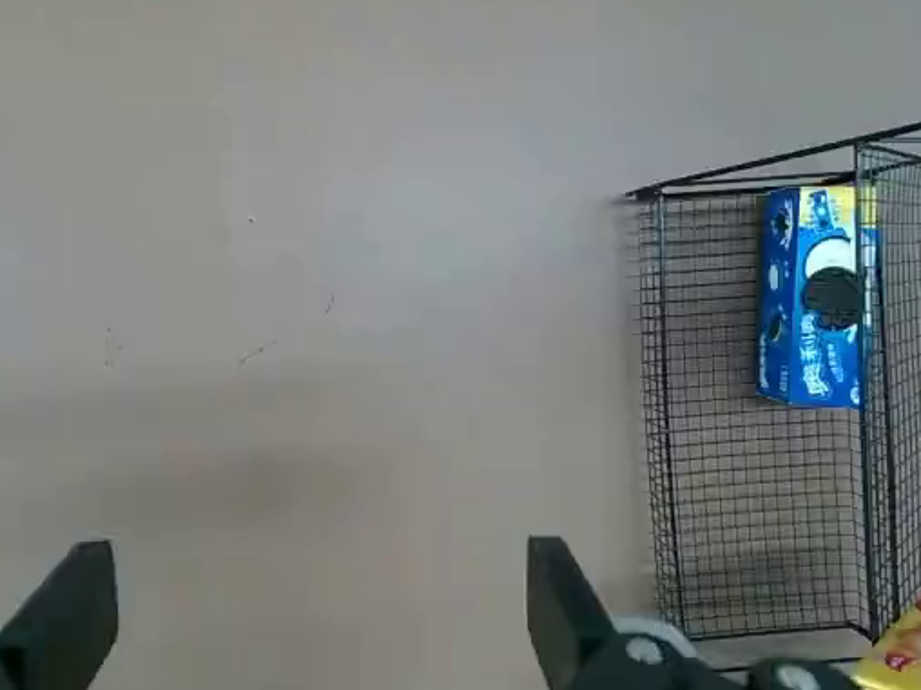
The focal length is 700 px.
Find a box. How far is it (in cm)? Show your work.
Location: (809, 281)
Opposite edges: (814, 406), (818, 187)
Size in pixels = √((818 − 814)² + (406 − 187)²) = 219 px
Physical size ≈ 17.4 cm
Depth = focal length × physical size / size in pixels = 700 × 17.4 / 219 = 55.6 cm
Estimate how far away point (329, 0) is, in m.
0.605
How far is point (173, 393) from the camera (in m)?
0.611
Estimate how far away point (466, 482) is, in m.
0.615
